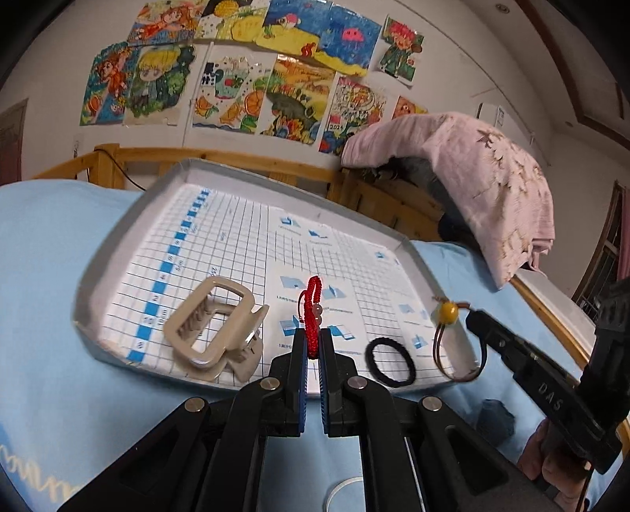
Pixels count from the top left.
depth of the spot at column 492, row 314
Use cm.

30.0 centimetres.

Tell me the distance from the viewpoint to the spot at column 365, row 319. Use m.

0.234 metres.

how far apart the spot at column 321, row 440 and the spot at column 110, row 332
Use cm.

15.8 centimetres.

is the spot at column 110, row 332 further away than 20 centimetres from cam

No.

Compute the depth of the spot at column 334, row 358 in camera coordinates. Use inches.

3.7 inches.

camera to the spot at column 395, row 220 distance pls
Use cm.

78.7 centimetres.

